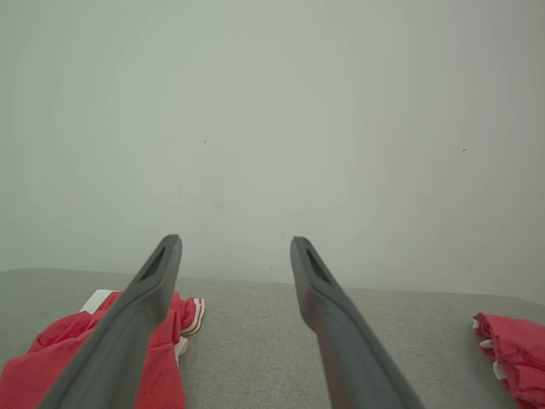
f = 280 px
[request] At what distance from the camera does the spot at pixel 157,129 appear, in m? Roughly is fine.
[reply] Its depth is about 0.69 meters.
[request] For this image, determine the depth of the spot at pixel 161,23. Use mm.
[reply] Somewhere near 639 millimeters.
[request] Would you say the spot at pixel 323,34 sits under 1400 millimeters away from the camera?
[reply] Yes
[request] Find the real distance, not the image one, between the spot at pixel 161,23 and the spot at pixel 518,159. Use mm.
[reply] It's about 810 millimeters.
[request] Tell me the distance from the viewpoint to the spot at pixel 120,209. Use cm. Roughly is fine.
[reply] Its depth is about 75 centimeters.
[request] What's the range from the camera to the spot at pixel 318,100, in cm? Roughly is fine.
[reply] 63 centimeters.
